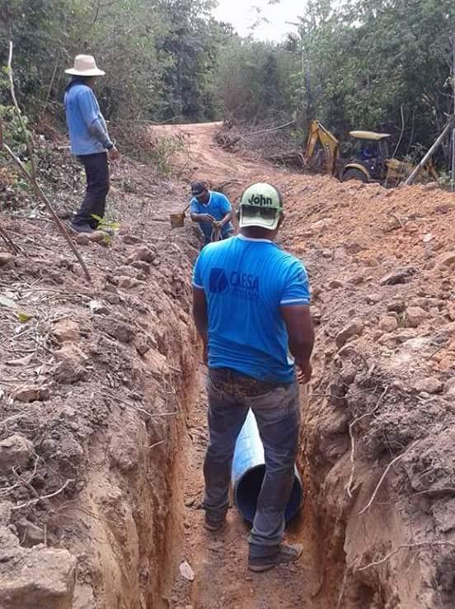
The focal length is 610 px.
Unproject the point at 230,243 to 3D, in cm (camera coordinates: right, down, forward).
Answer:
(2, -35, 357)

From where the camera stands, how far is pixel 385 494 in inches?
127

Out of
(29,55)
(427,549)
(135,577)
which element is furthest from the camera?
(29,55)

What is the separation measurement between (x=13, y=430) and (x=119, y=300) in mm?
2430

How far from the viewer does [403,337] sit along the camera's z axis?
431 cm

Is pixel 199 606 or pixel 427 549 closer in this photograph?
pixel 427 549

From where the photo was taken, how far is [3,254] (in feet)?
17.0

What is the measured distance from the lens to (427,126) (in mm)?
18250

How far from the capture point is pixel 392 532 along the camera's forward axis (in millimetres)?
3006

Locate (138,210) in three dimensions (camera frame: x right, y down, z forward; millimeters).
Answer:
(-1519, -1617, 10500)

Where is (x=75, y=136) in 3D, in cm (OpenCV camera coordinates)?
(-168, -185, 677)

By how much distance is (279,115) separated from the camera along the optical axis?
960 inches

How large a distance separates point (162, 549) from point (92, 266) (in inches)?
116

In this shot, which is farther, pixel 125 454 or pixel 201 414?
pixel 201 414

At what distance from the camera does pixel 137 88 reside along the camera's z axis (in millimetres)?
15984

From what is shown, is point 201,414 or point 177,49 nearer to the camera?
point 201,414

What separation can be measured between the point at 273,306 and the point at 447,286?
2296 mm

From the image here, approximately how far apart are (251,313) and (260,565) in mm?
1845

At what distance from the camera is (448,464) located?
283cm

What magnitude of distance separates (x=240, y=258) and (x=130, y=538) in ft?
5.31

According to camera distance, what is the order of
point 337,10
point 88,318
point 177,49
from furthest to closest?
point 177,49 > point 337,10 > point 88,318

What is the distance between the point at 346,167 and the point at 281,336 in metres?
13.1

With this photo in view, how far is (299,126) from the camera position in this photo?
2233 centimetres
